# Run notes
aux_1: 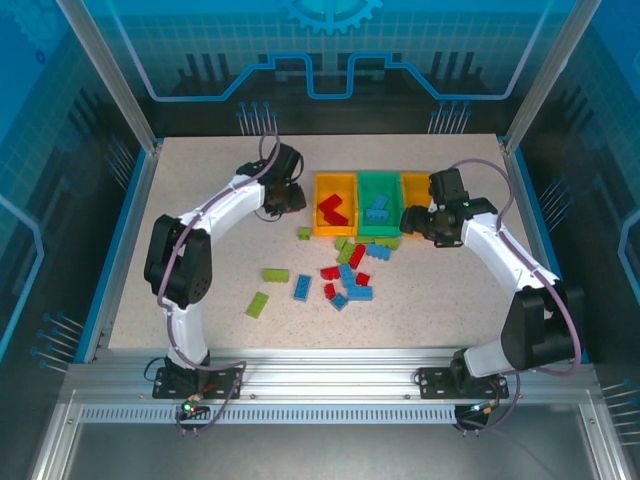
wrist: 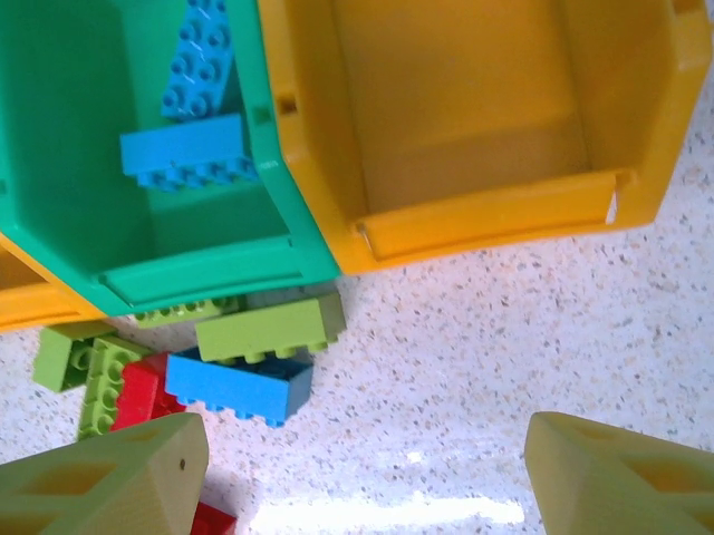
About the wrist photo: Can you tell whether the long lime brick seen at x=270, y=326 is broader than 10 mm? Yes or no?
Yes
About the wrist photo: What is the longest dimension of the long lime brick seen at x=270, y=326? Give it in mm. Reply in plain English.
Based on the photo, the length of the long lime brick seen at x=270, y=326 is estimated at 69 mm.
